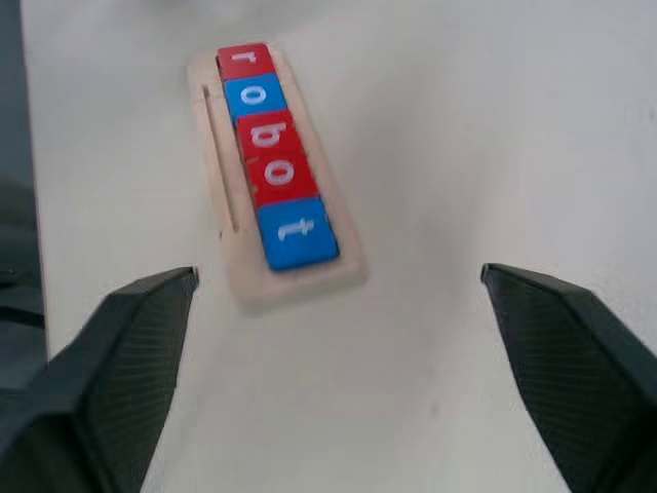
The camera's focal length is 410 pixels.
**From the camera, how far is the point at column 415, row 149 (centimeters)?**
~22.3 cm

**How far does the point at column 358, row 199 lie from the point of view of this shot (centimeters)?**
~20.6 cm

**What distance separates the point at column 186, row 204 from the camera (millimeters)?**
~204 mm

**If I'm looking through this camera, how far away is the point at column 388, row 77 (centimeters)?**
~25.6 cm

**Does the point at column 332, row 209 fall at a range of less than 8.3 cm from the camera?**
no

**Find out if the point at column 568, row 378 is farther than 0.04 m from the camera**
yes

